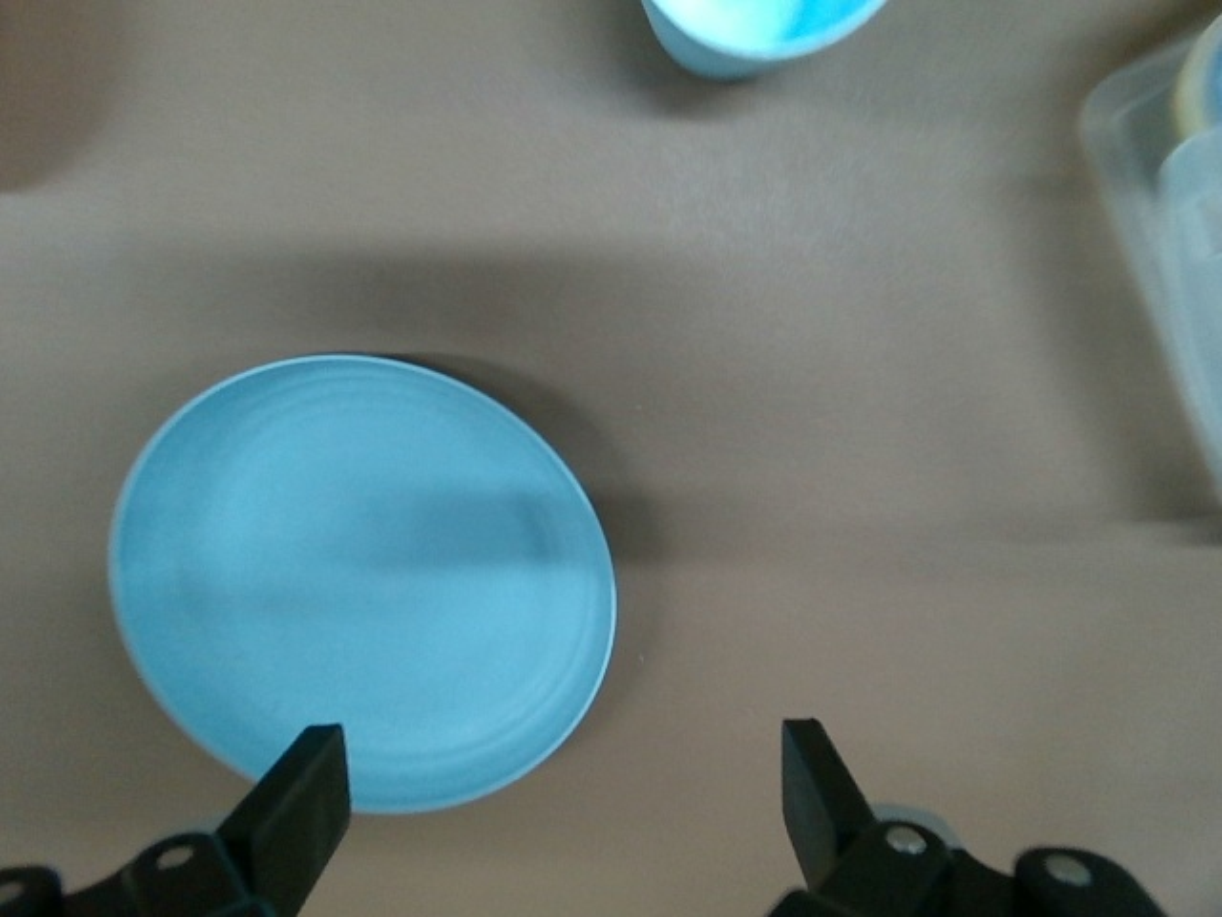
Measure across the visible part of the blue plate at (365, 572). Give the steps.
Real size: about 20.5 cm
Opposite edges: (117, 507), (609, 655)
Apparent size = sqrt((609 - 117)^2 + (655 - 507)^2) = 514 px
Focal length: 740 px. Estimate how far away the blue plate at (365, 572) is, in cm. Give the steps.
Distance = focal length * real size / apparent size = 740 * 20.5 / 514 = 29.5 cm
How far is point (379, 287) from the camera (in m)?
0.283
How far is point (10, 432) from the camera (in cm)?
29.8
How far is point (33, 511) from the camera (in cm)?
30.7
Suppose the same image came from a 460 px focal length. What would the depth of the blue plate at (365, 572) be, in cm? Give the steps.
Distance = focal length * real size / apparent size = 460 * 20.5 / 514 = 18.3 cm
